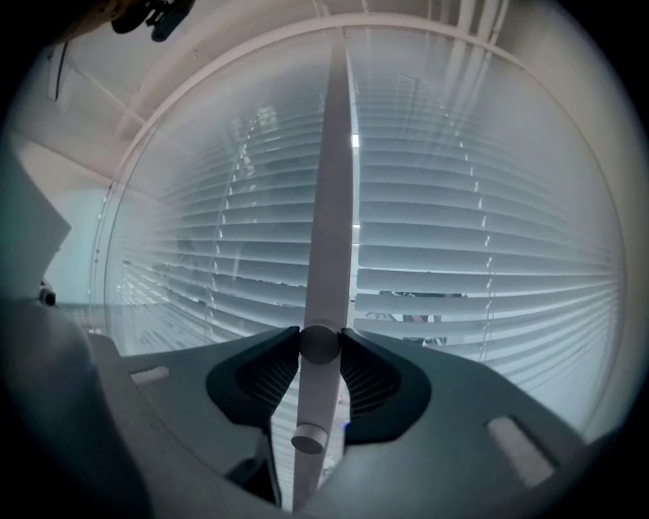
The range offset of pixel (x=190, y=251) beyond pixel (x=260, y=219) is 3 centimetres.
The depth at pixel (x=237, y=240) is 19 centimetres.
In camera coordinates, pixel (x=369, y=276) has a depth of 13 centimetres.
From pixel (x=190, y=251) to pixel (x=369, y=276) it is 28 centimetres.
Pixel (x=245, y=168) sits 21 centimetres from the camera.
